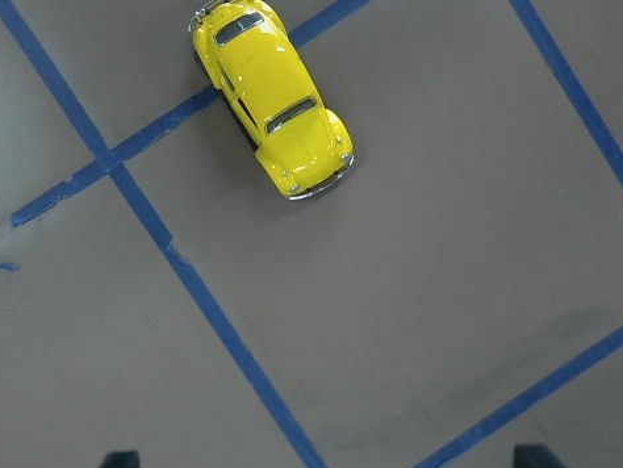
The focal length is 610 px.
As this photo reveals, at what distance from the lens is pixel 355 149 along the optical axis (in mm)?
345

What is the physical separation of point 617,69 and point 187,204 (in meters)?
0.26

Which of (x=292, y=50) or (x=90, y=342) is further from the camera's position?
(x=90, y=342)

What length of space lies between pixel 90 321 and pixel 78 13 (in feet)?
0.56

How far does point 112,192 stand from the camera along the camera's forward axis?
33.3 cm

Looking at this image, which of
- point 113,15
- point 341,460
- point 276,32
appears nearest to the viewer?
point 276,32

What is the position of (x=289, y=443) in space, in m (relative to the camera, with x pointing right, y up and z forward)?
(-0.012, -0.120, 0.348)

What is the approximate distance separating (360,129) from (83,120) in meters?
0.15

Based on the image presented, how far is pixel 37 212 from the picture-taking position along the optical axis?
0.33 m

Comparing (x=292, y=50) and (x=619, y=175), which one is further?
(x=619, y=175)

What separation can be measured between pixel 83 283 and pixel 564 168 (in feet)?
0.92

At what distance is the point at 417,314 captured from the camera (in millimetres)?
351

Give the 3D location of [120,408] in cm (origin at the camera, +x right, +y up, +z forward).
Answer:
(-10.8, -9.9, 33.8)

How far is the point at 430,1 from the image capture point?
13.57 inches

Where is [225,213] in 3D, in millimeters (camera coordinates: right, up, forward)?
(-48, 11, 339)

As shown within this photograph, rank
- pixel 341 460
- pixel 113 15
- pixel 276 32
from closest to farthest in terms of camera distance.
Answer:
pixel 276 32 → pixel 113 15 → pixel 341 460

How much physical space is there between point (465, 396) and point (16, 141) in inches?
11.49

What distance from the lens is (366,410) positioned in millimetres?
351

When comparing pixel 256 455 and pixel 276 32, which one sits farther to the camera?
pixel 256 455

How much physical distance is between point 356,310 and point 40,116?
0.21 m

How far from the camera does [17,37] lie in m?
0.33

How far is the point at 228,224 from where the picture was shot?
34.0 cm

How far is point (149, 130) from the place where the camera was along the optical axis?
1.095 ft
